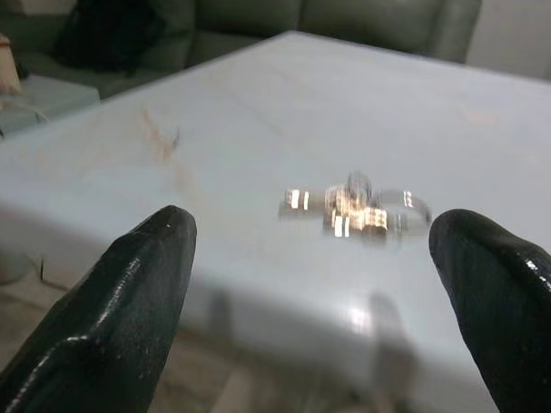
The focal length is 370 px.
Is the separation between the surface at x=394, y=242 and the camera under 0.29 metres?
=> Yes
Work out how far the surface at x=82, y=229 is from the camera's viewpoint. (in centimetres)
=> Around 21.1 centimetres
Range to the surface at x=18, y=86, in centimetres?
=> Around 113.9 centimetres
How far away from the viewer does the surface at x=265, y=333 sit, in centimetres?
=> Around 18.5 centimetres
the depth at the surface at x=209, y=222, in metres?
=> Around 0.227 metres
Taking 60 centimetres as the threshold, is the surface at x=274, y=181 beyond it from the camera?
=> No
